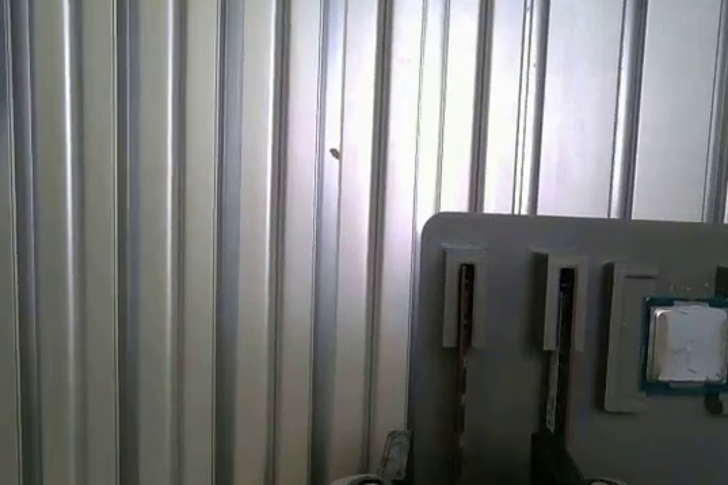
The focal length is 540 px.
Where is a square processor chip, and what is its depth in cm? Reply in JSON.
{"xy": [688, 332], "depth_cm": 20.3}
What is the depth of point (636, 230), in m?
0.210
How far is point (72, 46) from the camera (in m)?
0.206
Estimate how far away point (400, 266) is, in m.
0.218
